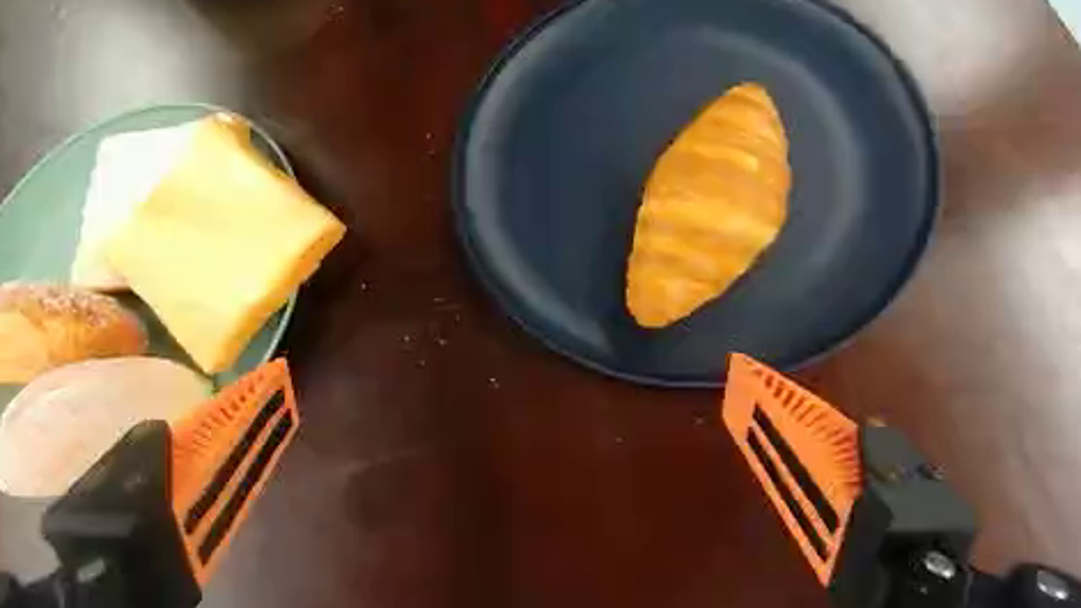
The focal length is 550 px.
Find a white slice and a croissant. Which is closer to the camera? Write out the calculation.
White slice: pixel (115, 189), depth ≈ 36.5 cm
Croissant: pixel (708, 207), depth ≈ 26.2 cm
Comparison: 26.2 < 36.5
Closer to the camera: croissant
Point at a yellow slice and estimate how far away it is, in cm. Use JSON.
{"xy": [223, 246], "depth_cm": 31.4}
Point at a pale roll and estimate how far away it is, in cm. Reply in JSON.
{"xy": [97, 421], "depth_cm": 27.5}
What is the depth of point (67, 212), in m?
0.39
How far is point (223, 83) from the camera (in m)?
0.42
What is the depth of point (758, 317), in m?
0.28
